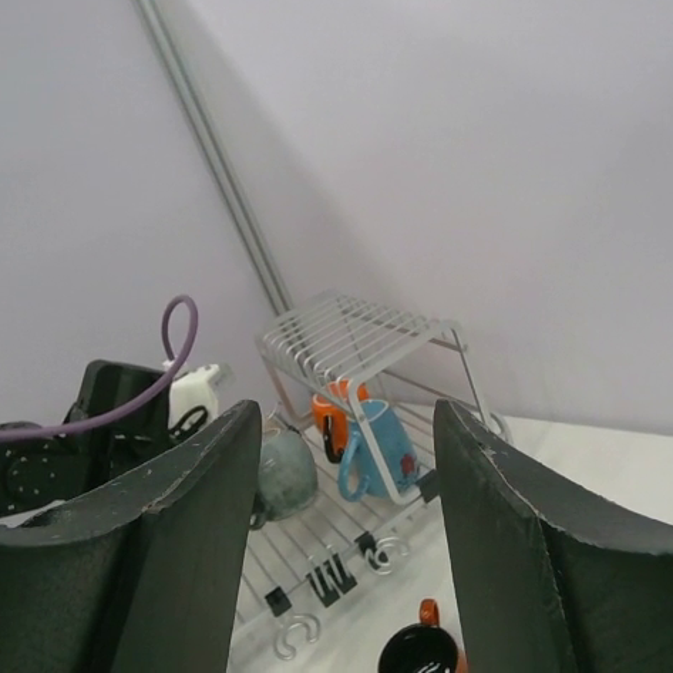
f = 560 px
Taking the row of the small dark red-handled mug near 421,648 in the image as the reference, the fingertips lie above it.
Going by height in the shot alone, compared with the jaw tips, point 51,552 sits lower.
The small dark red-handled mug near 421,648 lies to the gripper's right.
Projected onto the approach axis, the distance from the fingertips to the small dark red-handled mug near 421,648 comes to 0.025 metres.
